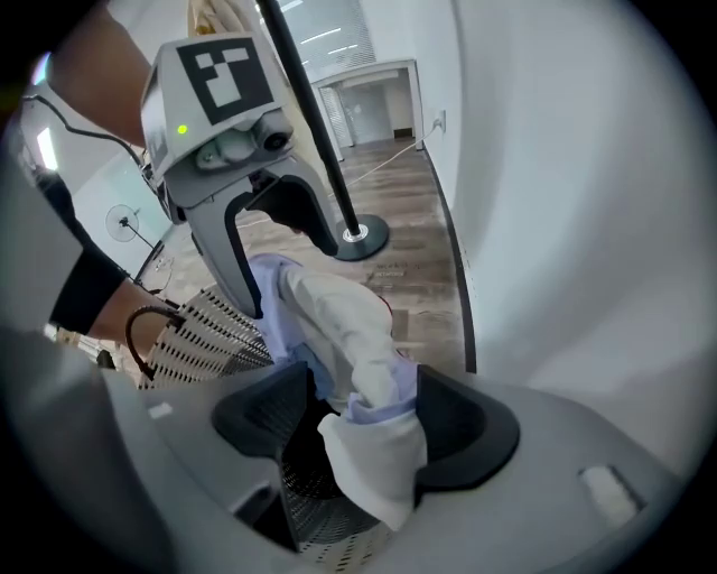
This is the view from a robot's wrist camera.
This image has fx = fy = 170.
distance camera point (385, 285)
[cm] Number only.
56.4

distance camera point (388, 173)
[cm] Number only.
105.5

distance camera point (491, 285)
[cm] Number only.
29.4

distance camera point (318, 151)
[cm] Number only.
48.2

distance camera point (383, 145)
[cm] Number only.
148.3

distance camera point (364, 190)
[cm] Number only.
97.9

